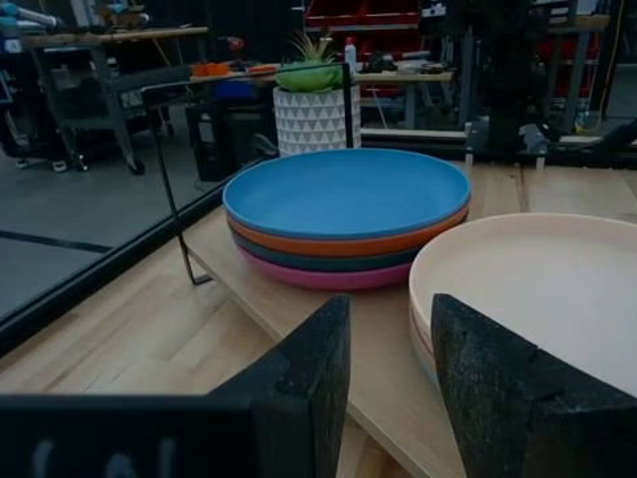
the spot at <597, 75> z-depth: 3.09 meters.
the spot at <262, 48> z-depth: 3.51 meters.
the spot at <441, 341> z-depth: 0.09 meters.
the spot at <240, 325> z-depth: 0.36 meters.
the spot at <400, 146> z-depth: 0.73 meters.
